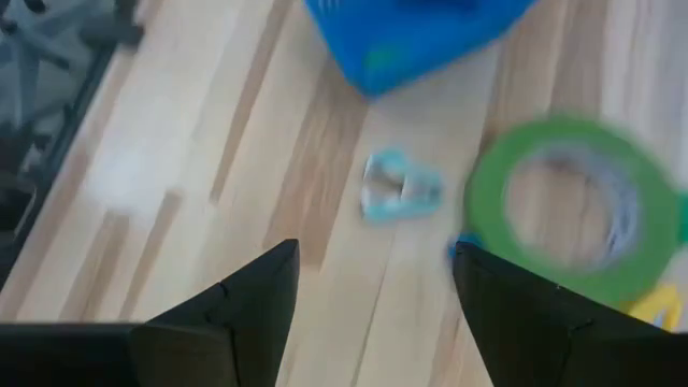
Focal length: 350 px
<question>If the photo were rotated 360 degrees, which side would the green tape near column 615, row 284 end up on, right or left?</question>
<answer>Right.</answer>
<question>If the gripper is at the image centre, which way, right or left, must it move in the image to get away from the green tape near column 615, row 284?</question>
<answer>Left.</answer>
